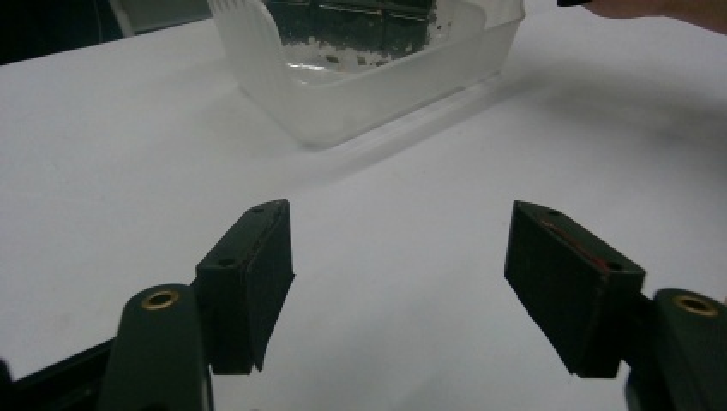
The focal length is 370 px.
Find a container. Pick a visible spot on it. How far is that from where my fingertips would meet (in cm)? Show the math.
Where the fingertips would meet: pixel (395, 230), depth ≈ 11.4 cm
Container: pixel (336, 64), depth ≈ 33.7 cm
Ahead = object depth − fingertip depth = 33.7 − 11.4 = 22.3 cm
Right of the fingertips ≈ -3.4 cm
Down from the fingertips ≈ -13.6 cm
Distance = √(ahead² + right² + down²) = √(22.3² + (-3.4)² + (-13.6)²) = 26.3 cm
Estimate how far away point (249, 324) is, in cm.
7.1
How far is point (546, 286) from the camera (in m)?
0.084
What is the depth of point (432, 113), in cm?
29.4
